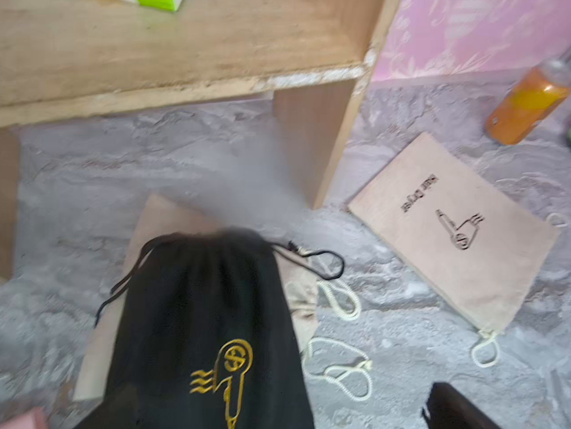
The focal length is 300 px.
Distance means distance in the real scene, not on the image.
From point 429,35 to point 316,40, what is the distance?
0.414m

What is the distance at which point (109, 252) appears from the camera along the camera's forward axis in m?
0.368

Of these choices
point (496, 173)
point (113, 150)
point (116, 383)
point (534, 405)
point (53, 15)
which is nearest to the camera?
point (116, 383)

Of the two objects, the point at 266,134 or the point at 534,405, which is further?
the point at 266,134

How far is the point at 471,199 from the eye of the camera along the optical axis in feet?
1.528

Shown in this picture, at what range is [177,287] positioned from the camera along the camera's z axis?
0.213m

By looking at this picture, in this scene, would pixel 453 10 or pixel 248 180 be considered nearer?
pixel 248 180

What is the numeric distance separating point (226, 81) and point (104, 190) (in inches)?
11.25

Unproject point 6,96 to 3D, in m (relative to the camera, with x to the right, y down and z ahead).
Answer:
(-0.173, -0.068, 0.188)

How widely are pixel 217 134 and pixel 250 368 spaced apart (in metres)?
0.335

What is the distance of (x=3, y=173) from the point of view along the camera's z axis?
37.4cm

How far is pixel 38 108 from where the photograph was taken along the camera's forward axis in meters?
0.191

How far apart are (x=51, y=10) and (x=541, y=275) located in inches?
24.02

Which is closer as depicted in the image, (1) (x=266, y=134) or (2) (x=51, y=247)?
(2) (x=51, y=247)

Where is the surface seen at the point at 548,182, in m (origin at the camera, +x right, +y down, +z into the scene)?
(0.436, -0.049, 0.502)

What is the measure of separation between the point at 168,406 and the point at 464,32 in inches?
27.22

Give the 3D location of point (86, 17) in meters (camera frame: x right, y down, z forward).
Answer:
(-0.149, -0.138, 0.231)

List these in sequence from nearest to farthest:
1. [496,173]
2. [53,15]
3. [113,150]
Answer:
[53,15], [113,150], [496,173]

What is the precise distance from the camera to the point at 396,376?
337 millimetres

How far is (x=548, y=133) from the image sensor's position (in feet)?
1.835

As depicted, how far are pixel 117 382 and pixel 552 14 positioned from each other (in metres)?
0.846

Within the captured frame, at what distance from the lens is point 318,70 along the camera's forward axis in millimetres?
232

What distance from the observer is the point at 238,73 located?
0.719ft
